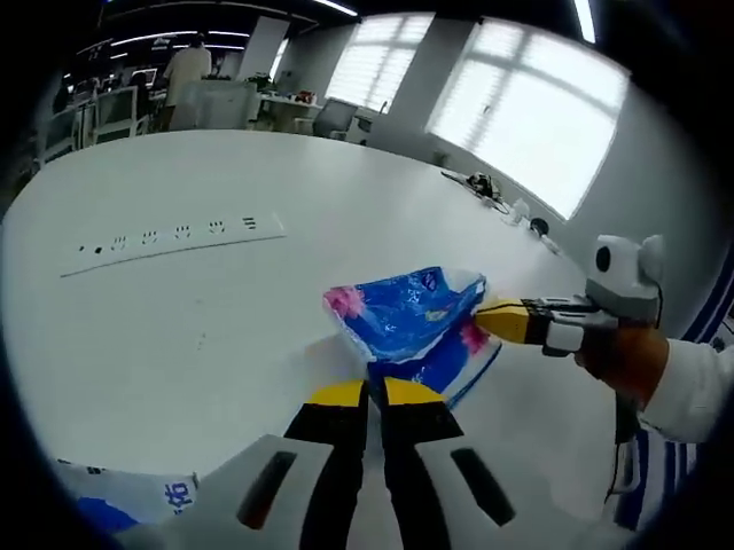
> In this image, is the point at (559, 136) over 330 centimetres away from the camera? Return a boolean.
False
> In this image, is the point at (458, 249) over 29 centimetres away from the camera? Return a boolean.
True
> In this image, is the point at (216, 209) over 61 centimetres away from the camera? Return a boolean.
False
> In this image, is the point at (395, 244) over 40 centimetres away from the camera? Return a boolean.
False
